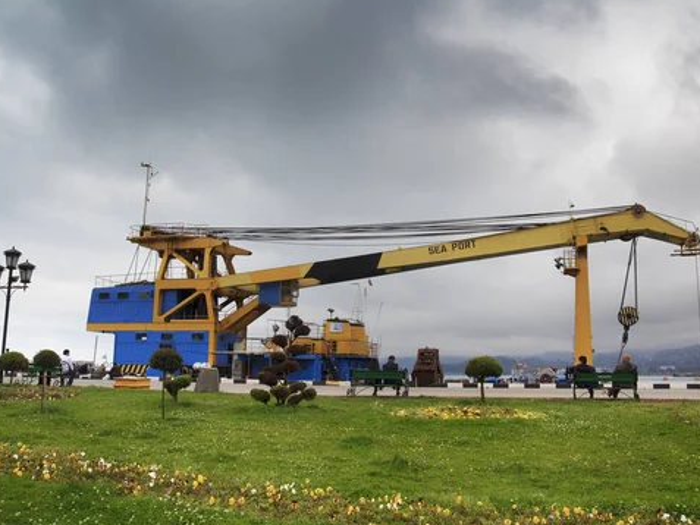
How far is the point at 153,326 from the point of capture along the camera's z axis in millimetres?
46694

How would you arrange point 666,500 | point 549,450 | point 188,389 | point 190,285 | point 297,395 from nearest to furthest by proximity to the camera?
1. point 666,500
2. point 549,450
3. point 297,395
4. point 188,389
5. point 190,285

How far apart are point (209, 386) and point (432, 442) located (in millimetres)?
15287

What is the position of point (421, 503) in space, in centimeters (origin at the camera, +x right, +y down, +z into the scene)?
(90, 303, 844)

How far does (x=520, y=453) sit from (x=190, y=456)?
583cm

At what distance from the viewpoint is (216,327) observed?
1792 inches

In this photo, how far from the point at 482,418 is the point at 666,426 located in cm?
406

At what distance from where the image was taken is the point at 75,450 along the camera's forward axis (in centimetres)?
1203

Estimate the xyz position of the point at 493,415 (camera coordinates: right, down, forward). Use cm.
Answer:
(358, 382, 1668)

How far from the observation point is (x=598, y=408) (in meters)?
18.8

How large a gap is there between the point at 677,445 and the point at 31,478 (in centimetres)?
1078

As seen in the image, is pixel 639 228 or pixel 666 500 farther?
pixel 639 228

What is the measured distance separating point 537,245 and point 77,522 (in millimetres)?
28245

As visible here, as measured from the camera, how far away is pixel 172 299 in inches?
1857

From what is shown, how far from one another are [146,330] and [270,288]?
9674 millimetres

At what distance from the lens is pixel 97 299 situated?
161 feet

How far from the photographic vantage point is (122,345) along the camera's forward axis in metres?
47.4

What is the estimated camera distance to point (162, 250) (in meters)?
47.8

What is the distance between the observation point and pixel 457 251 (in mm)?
35584

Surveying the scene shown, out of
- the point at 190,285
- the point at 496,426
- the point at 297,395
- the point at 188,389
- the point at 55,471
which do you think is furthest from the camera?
the point at 190,285

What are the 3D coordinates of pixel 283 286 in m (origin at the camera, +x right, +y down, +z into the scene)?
(-4.28, 1.58, 44.00)

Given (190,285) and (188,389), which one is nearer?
(188,389)

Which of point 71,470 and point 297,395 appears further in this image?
point 297,395
